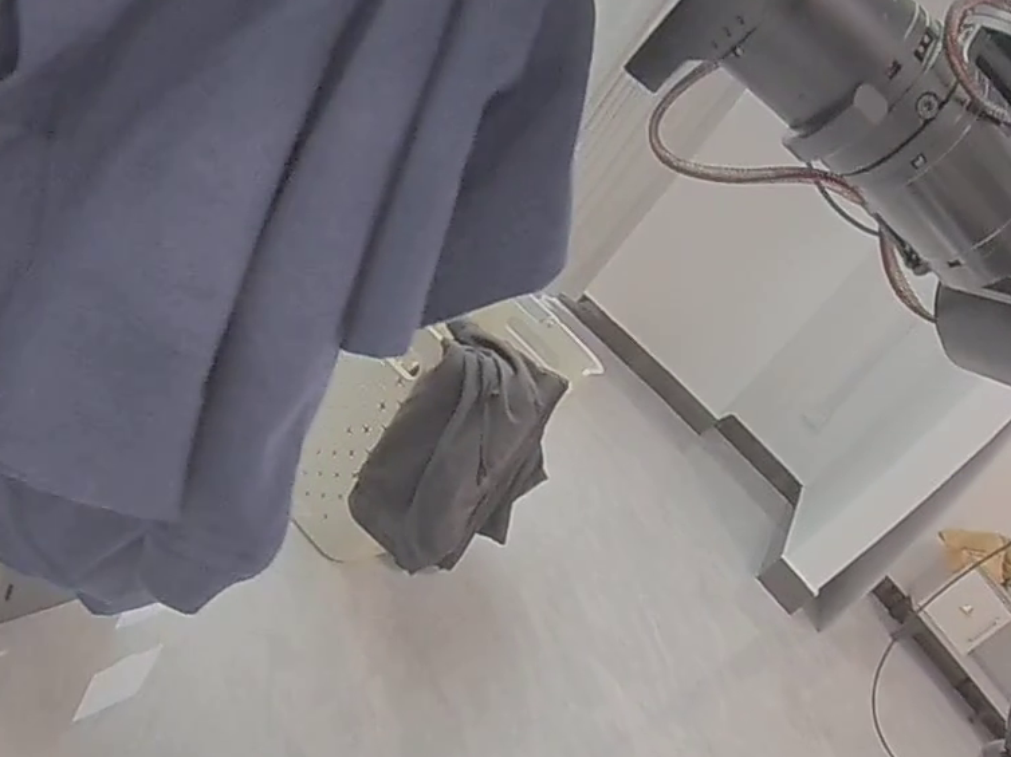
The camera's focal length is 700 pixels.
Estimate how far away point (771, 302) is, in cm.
221.8
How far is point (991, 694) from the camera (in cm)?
196.6
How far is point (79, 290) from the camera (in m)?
0.180
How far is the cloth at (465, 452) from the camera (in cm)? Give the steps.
Real span: about 26.8 cm
Endpoints: (396, 563), (524, 359)
Span in pixels = sqrt((524 - 396)^2 + (563 - 359)^2) = 241 px
Depth = focal length * real span / span in pixels = 700 * 26.8 / 241 = 77.8 cm
